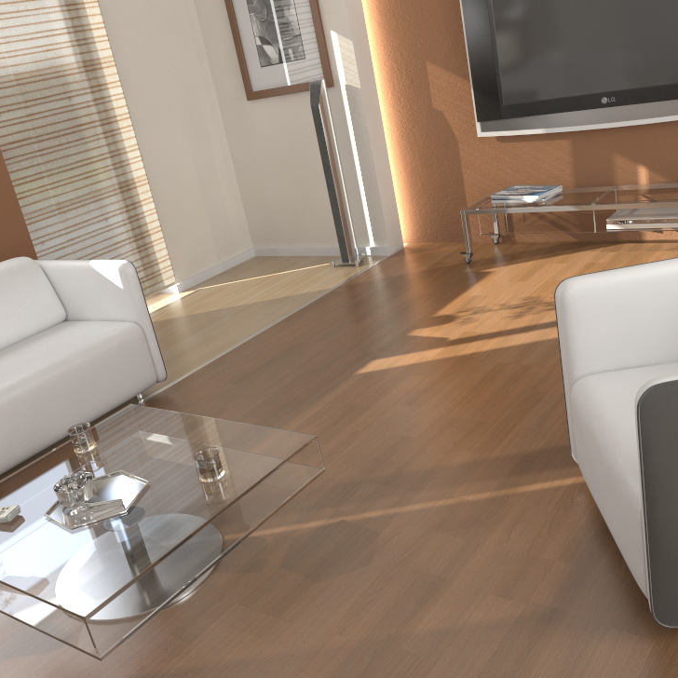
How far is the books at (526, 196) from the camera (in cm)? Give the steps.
Edge pixels: (491, 195), (561, 193)
Actual size ≈ 40.5 cm
Size in pixels = √((561 - 491)² + (195 - 193)²) = 70 px
Focal length ≈ 830 px
Depth = focal length · actual size / size in pixels = 830 · 40.5 / 70 = 480.2 cm
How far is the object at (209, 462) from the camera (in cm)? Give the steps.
Edge pixels: (205, 448), (214, 481)
Actual size ≈ 10.0 cm
Size in pixels = √((214 - 205)² + (481 - 448)²) = 34 px
Depth = focal length · actual size / size in pixels = 830 · 10.0 / 34 = 244.1 cm
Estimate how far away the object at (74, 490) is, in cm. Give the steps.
Edge pixels: (53, 490), (93, 481)
Actual size ≈ 12.1 cm
Size in pixels = √((93 - 53)² + (490 - 481)²) = 41 px
Depth = focal length · actual size / size in pixels = 830 · 12.1 / 41 = 245.0 cm
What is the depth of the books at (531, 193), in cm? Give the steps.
Edge pixels: (492, 193), (559, 193)
Actual size ≈ 38.6 cm
Size in pixels = 559 - 492 = 67 px
Depth = focal length · actual size / size in pixels = 830 · 38.6 / 67 = 478.2 cm
